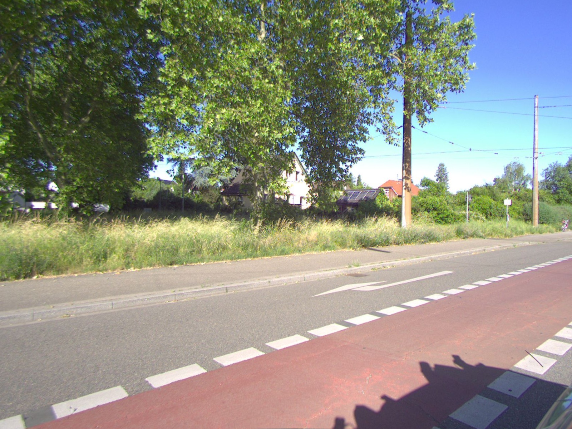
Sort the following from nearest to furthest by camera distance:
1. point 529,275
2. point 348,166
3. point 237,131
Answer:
point 529,275 → point 237,131 → point 348,166

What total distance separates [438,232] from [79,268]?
562 inches

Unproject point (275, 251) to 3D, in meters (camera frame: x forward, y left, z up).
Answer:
(10.67, 0.30, -1.07)

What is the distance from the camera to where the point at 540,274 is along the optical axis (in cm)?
873

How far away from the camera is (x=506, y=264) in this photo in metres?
10.5

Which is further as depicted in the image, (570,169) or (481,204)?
(570,169)

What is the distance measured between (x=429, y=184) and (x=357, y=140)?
2158 inches

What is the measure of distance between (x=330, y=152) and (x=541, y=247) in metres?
10.3

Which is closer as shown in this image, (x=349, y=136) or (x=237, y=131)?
(x=237, y=131)

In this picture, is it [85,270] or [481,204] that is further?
[481,204]

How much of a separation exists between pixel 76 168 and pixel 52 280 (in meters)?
12.2

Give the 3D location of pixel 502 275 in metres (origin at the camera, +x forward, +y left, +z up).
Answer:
(8.46, -5.24, -1.43)

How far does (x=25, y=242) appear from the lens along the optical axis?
7.06 m

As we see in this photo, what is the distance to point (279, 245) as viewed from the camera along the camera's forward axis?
435 inches

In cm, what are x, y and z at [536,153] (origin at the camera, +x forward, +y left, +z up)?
(2736, -1970, 458)

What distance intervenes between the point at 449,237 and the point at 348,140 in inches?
269

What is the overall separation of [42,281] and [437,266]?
935 centimetres

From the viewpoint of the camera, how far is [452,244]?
15.0 meters

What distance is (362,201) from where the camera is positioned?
34493 mm

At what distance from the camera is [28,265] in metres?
7.12

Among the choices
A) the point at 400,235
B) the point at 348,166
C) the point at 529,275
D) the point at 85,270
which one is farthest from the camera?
the point at 348,166

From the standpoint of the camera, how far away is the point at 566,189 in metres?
47.6

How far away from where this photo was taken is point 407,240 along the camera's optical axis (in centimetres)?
1485
